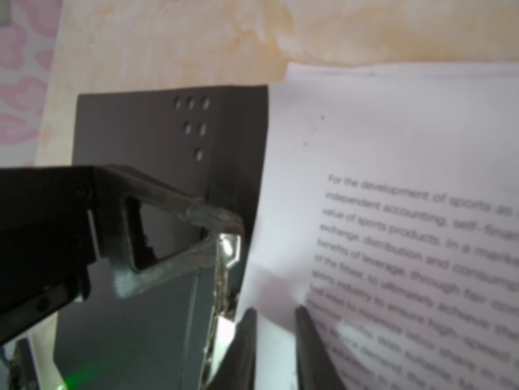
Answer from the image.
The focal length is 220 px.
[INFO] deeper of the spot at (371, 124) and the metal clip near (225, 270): the metal clip near (225, 270)
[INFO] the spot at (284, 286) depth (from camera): 3.8 inches
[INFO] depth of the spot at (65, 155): 11.5 inches
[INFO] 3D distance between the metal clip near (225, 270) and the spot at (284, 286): 1.3 inches
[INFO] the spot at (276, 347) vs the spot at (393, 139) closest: the spot at (393, 139)
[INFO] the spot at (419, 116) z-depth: 2.8 inches
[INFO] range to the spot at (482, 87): 2.5 inches
